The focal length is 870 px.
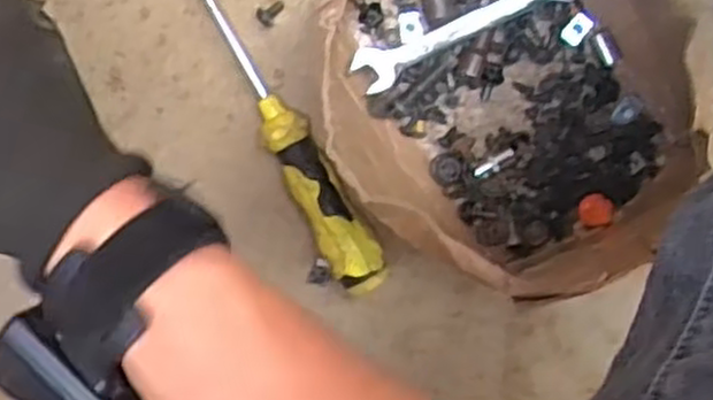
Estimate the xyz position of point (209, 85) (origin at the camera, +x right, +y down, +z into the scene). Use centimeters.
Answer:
(-8.3, -6.6, 50.6)

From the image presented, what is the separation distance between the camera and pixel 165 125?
1.673 ft

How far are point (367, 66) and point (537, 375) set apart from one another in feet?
0.69

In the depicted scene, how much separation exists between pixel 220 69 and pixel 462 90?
0.14 meters

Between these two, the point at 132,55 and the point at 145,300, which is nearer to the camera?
the point at 145,300

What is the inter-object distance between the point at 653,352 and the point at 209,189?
1.000 ft

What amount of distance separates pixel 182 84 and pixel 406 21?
13.3cm

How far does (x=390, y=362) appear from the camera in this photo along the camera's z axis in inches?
20.29

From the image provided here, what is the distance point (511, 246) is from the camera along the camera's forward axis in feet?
1.65

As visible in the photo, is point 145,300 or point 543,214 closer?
point 145,300

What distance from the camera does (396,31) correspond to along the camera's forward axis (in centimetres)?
48.9

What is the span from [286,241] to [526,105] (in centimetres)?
16.0

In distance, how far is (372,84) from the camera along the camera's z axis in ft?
1.58

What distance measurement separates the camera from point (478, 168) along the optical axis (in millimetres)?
491

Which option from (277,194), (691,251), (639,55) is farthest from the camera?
(277,194)

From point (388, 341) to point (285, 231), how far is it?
0.292ft

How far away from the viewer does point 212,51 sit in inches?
19.75

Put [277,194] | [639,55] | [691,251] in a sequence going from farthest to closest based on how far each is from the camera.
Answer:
[277,194] → [639,55] → [691,251]

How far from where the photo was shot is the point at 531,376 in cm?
52.3

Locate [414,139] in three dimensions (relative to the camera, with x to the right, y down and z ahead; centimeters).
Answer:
(3.3, -3.5, 50.0)

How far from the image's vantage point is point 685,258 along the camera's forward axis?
270mm

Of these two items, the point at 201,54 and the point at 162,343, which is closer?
the point at 162,343

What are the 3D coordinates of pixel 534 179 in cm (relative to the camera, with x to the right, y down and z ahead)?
(10.3, -1.2, 49.8)
